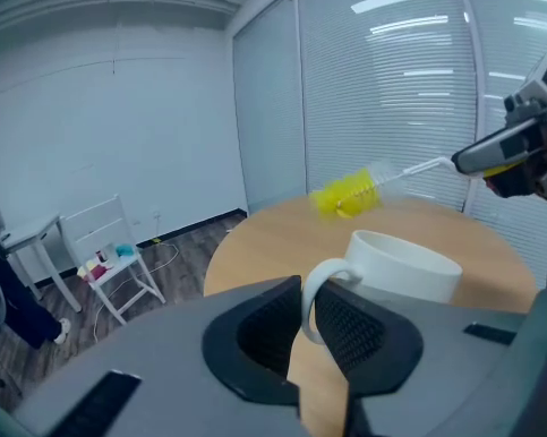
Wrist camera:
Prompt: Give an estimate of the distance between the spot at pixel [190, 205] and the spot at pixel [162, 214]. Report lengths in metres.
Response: It comes to 0.36m.

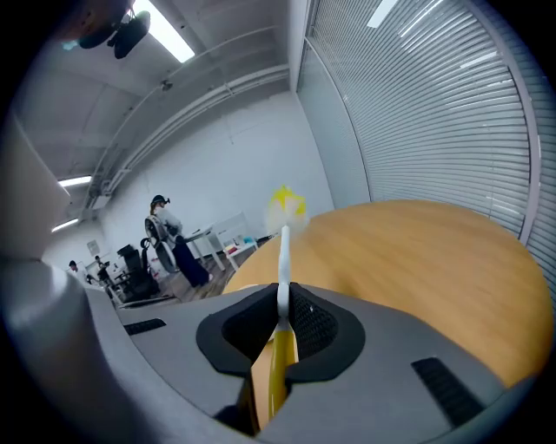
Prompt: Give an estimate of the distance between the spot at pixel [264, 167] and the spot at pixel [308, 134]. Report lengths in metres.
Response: It comes to 0.96m.

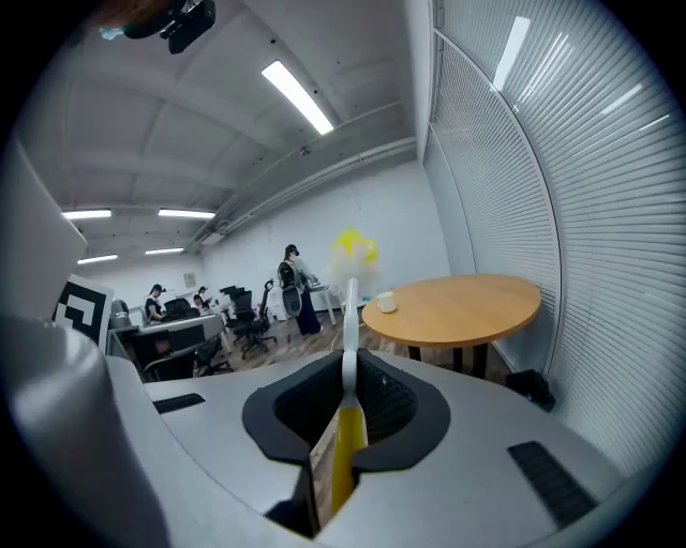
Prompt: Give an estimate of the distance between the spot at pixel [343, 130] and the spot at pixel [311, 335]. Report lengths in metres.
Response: It comes to 3.57m.

